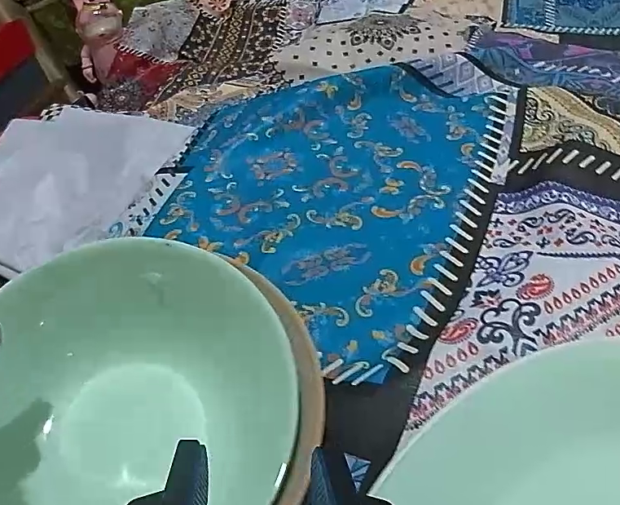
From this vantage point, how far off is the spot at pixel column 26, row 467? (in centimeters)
The spot at pixel column 26, row 467 sits 15 centimeters from the camera.
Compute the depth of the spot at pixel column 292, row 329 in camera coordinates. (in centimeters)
The distance between the lens and the spot at pixel column 292, row 329 is 17 centimeters.
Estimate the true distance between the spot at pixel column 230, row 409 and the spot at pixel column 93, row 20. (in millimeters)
The real-world distance between the spot at pixel column 230, row 409 and the spot at pixel column 93, row 20 is approximately 963 millimeters.
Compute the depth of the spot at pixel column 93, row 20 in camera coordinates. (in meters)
The estimated depth of the spot at pixel column 93, row 20 from the camera is 0.87 meters.
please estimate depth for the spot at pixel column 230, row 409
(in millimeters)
The estimated depth of the spot at pixel column 230, row 409 from the camera is 160 millimeters.
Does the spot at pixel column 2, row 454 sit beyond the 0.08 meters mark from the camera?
Yes
